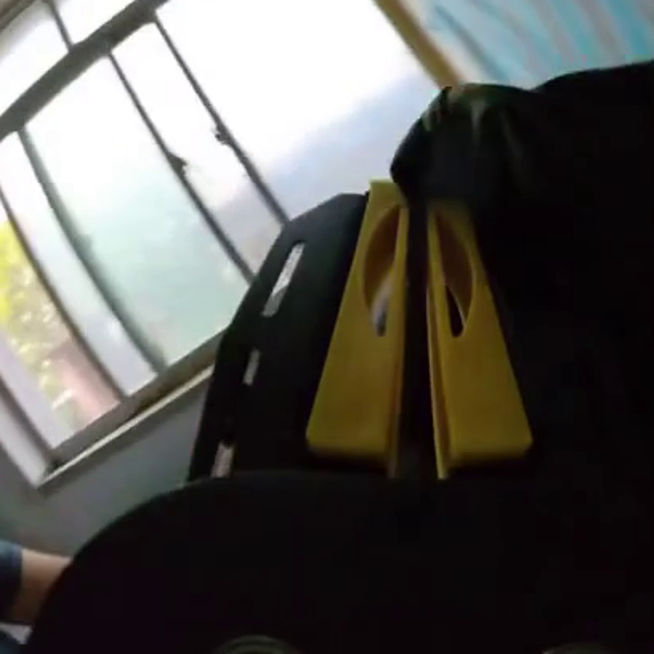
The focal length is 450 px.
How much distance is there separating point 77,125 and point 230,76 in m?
0.634

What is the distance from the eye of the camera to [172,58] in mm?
1330

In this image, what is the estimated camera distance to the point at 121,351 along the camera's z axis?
5.607 ft

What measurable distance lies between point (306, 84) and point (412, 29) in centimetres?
40.1

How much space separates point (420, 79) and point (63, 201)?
1.399 m

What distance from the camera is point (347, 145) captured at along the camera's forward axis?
136.6 cm

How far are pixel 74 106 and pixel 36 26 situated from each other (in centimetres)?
40.6

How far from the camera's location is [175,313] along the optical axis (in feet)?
5.350

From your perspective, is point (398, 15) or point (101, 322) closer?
point (398, 15)

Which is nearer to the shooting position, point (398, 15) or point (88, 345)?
point (398, 15)

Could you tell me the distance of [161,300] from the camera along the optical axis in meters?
1.622

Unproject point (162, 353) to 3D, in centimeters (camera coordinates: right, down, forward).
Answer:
(-61.0, 12.2, 168.8)

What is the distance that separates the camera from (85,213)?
155.4 cm

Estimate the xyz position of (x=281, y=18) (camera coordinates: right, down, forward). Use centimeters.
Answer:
(-19.9, -99.6, 125.6)

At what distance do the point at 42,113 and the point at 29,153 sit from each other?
0.162 metres

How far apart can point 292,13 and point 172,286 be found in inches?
40.80

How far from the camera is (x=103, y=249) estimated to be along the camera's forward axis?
1.588 meters

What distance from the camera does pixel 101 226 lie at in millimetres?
1561

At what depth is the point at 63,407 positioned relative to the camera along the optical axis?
1827 mm

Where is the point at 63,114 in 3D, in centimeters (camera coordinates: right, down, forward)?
(-104.0, -69.4, 144.5)
